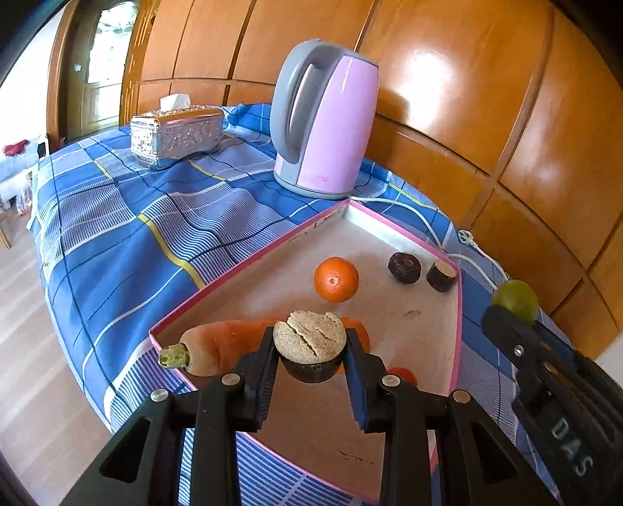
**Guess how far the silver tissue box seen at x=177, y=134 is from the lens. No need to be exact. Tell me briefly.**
Depth: 323 mm.

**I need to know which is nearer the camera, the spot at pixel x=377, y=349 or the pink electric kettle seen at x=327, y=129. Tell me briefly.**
Looks like the spot at pixel x=377, y=349.

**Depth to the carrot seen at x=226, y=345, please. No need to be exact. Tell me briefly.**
That's 118 mm.

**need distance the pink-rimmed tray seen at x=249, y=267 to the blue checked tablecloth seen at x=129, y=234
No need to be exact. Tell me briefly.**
approx 152 mm

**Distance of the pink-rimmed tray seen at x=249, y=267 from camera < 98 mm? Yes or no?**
no

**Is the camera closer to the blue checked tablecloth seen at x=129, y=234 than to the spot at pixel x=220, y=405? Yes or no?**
no

